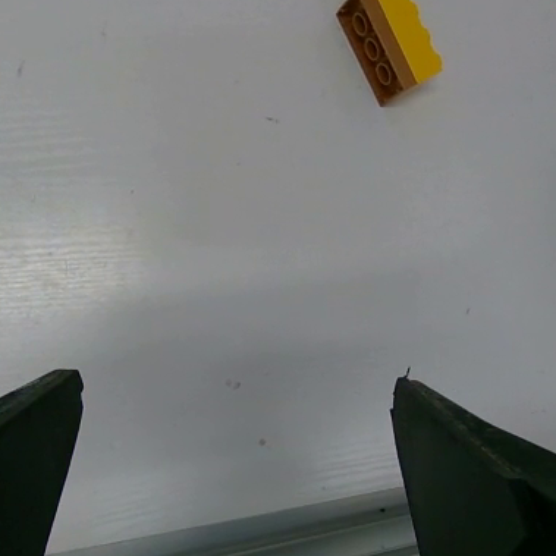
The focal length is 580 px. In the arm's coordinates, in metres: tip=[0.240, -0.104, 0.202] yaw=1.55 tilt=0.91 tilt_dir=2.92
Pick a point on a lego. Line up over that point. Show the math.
Lego: at (389, 38)
Going straight down, the gripper lands at: (164, 352)
Offset right in the picture: about 0.123 m
Offset up in the picture: about 0.182 m
Picture right, in the arm's axes = (cos(yaw), sin(yaw)) = (cos(1.55), sin(1.55)) = (0.021, 1.000)
Picture up, in the arm's axes = (-sin(yaw), cos(yaw)) = (-1.000, 0.021)
Move = offset right * picture right + offset up * picture up = 0.123 * (0.021, 1.000) + 0.182 * (-1.000, 0.021) = (-0.179, 0.127) m
Goal = tip + move = (0.240, -0.104) + (-0.179, 0.127) = (0.061, 0.023) m
Length of the move = sqrt((-0.179)^2 + 0.127^2) = 0.219 m
Lined up before the move (within 0.02 m)? 0.219 >= 0.02, so no
